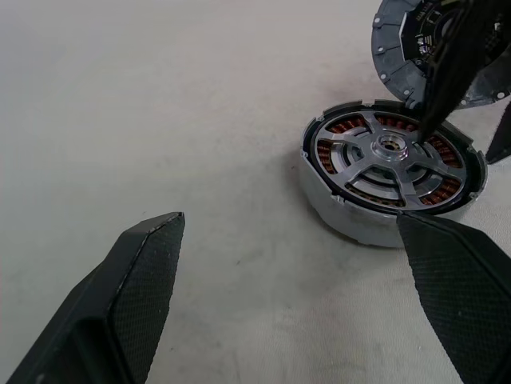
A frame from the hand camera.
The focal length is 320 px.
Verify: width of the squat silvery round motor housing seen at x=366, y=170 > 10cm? no
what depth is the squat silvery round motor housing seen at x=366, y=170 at 14.1cm from the camera.
